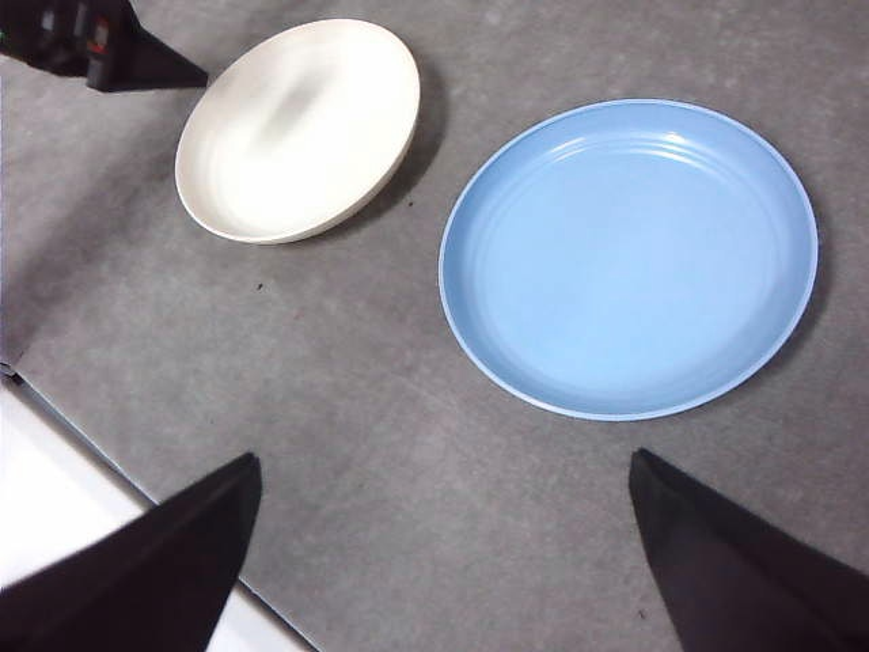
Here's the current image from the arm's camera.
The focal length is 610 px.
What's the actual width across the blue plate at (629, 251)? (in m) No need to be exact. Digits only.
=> 0.20
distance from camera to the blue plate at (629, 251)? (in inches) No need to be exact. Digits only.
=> 14
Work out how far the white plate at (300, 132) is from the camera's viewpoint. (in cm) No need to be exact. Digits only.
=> 48
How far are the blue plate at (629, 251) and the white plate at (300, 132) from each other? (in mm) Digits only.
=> 273
